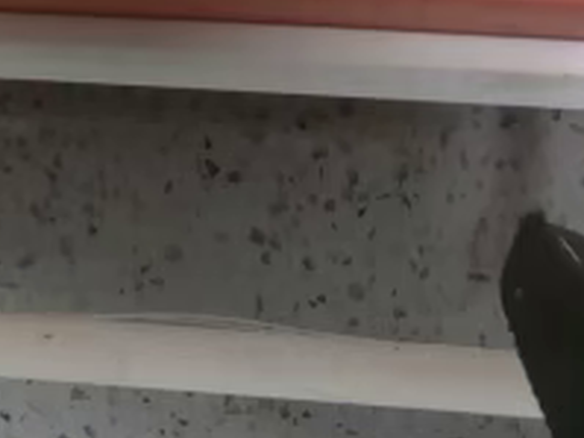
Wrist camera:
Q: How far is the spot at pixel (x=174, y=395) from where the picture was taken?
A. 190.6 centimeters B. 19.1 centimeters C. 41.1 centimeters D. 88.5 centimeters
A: B
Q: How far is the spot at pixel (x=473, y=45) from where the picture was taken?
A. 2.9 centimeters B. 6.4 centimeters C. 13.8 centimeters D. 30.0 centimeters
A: C
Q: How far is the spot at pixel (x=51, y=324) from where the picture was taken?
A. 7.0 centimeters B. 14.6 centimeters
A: B
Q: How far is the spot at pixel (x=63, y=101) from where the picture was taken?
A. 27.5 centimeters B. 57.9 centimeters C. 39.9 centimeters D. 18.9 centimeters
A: D
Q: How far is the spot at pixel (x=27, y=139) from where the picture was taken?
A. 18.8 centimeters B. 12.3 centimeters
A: A
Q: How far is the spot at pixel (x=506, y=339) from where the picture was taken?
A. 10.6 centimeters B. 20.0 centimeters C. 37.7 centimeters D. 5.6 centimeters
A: B
